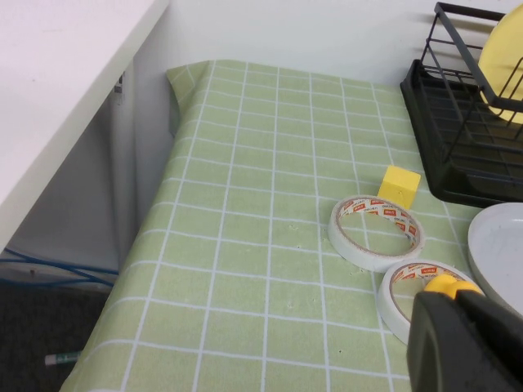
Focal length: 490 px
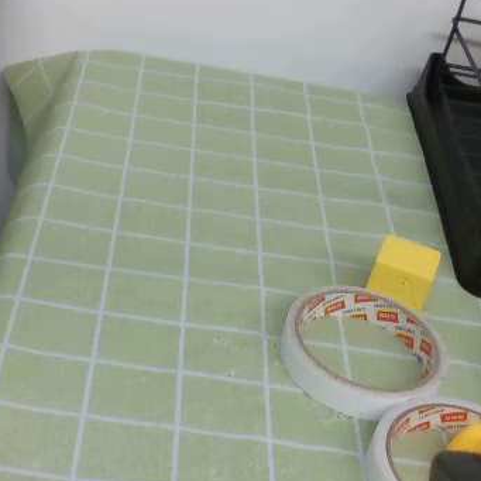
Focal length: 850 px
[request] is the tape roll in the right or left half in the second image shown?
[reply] right
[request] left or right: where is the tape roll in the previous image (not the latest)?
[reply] right
